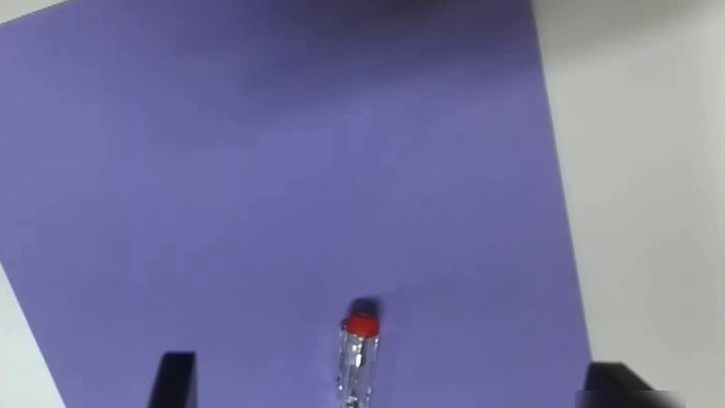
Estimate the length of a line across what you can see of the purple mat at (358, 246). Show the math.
Actual span ≈ 26.2 cm
Edge pixels: (19, 303), (565, 212)
Span in the image = √((565 − 19)² + (303 − 212)²) = 554 px
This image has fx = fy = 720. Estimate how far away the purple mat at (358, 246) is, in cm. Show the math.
Depth = focal length × actual span / span in the image = 720 × 26.2 / 554 = 34.1 cm
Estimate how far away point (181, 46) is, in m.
0.31
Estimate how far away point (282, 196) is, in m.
0.33
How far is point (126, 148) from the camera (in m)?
0.32
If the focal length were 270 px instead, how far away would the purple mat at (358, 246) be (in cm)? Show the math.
Depth = focal length × actual span / span in the image = 270 × 26.2 / 554 = 12.8 cm
